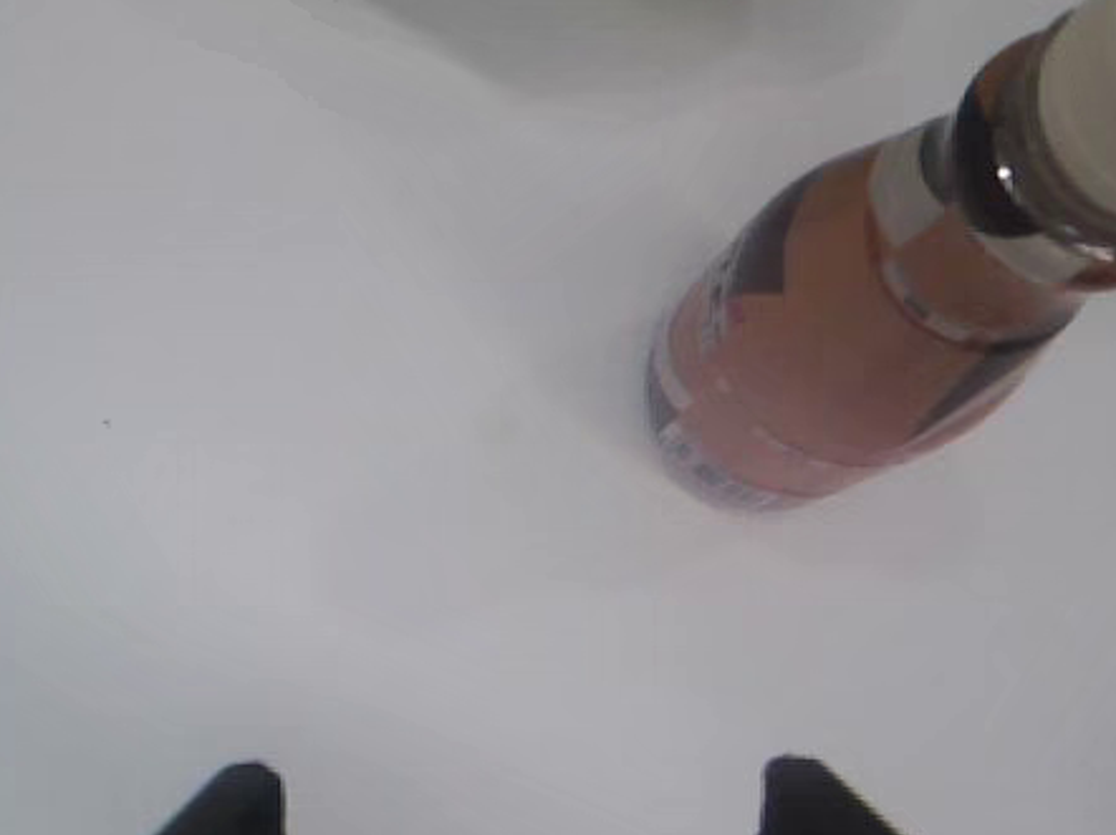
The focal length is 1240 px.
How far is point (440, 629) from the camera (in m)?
0.278
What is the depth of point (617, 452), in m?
0.289
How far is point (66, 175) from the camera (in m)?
0.280
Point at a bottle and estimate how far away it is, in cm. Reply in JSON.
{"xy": [890, 298], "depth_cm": 19.2}
